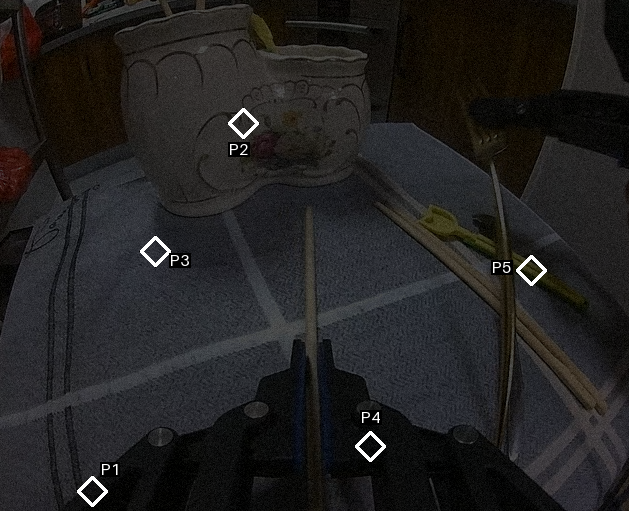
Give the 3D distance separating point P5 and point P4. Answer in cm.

~16.7 centimeters.

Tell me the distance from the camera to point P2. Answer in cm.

~16.0 centimeters.

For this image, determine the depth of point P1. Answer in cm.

~3.6 centimeters.

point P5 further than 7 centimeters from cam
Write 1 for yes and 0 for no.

1

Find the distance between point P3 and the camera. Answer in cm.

~17.1 centimeters.

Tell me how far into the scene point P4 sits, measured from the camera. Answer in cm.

~6.4 centimeters.

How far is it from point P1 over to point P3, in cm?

~15.3 centimeters.

